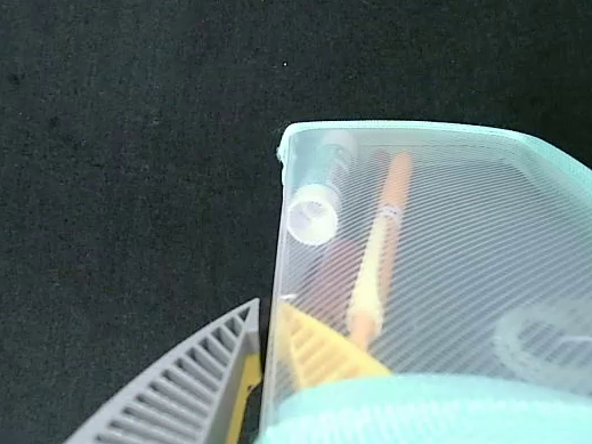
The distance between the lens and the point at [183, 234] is 23.8 centimetres.
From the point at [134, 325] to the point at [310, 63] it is 14.5 centimetres.
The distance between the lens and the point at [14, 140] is 23.3 centimetres.
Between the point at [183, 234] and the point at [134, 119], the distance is 5.6 centimetres.
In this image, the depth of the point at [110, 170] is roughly 23.5 centimetres.
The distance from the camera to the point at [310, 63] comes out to 23.4 centimetres.
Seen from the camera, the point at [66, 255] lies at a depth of 23.7 centimetres.
